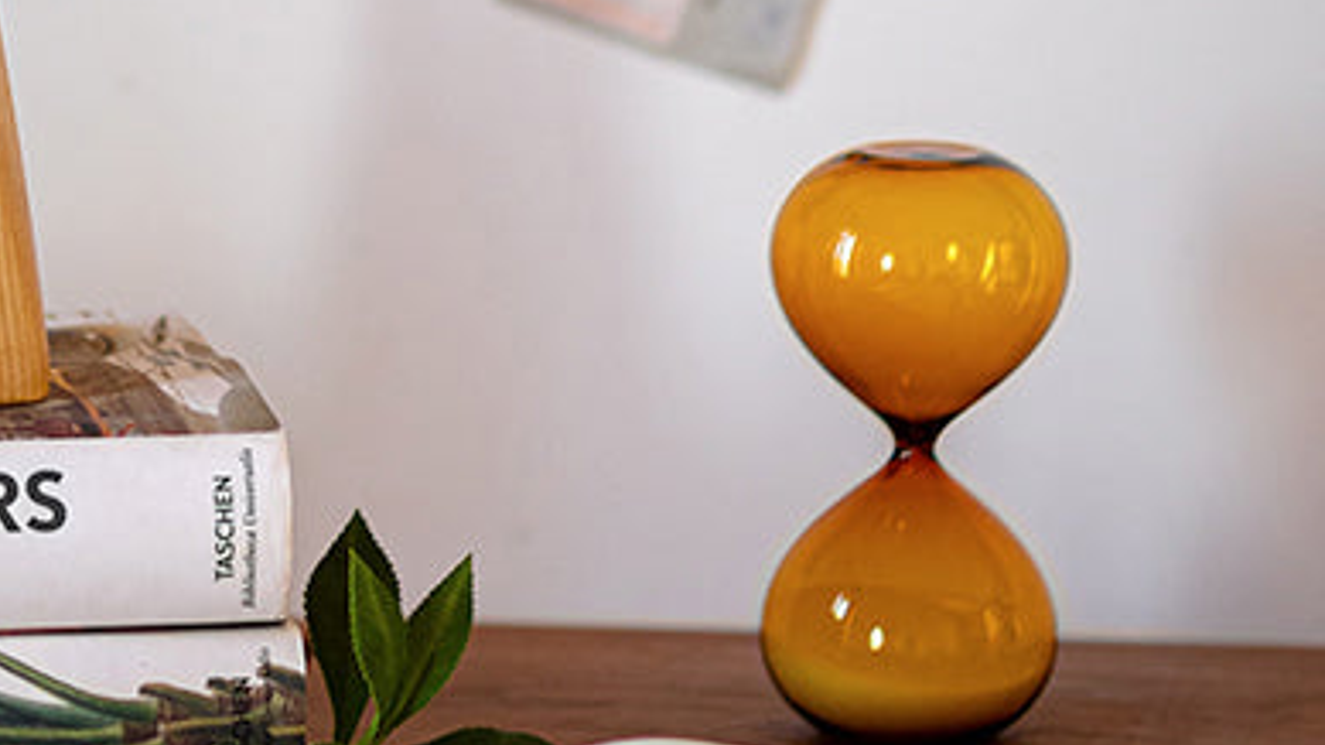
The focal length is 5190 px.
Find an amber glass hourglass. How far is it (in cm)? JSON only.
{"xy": [916, 363], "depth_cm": 128.1}
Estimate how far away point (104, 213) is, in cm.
147.3
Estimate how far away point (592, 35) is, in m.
1.451
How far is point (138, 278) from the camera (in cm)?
147.3
